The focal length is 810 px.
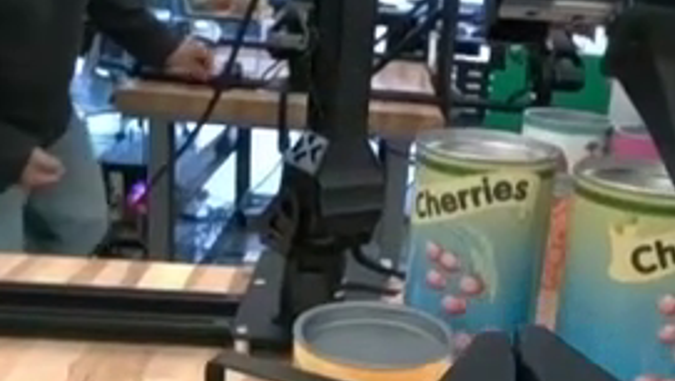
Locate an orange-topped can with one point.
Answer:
(364, 364)

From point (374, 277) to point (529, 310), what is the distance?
1.316 feet

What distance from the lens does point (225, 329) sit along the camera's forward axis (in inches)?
26.95

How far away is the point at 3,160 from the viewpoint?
122.9 cm

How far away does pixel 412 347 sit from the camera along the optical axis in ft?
1.019

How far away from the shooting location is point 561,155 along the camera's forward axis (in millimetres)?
364

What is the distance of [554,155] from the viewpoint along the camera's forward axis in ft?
1.163

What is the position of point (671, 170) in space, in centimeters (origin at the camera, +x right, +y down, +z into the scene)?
(14.5, -0.9, 33.6)

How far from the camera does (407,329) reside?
0.327 m

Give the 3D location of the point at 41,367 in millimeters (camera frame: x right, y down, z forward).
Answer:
(-224, 136, 642)

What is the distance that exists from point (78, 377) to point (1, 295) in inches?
5.76

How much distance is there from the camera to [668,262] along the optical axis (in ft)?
1.015

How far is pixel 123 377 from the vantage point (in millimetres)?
634
